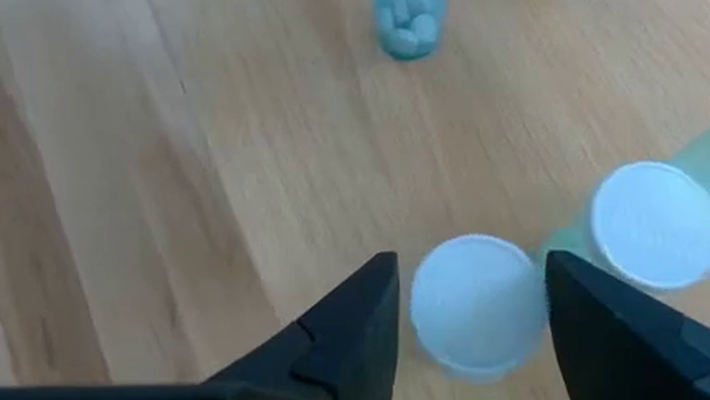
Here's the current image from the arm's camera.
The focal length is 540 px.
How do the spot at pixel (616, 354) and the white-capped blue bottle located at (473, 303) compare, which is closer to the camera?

spot at pixel (616, 354)

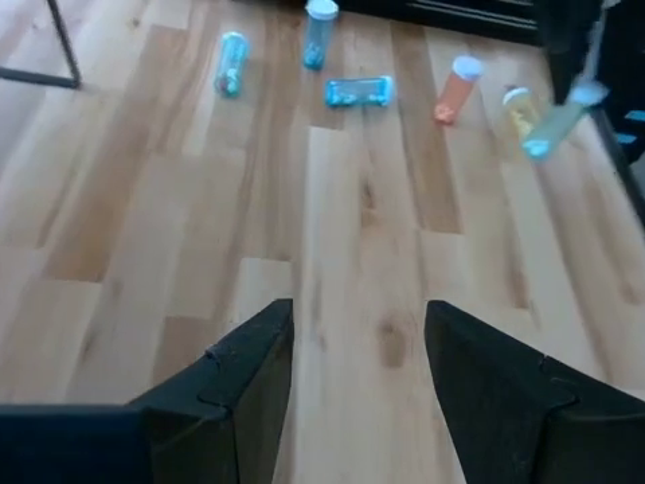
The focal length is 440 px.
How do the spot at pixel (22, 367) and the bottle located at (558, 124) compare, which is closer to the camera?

spot at pixel (22, 367)

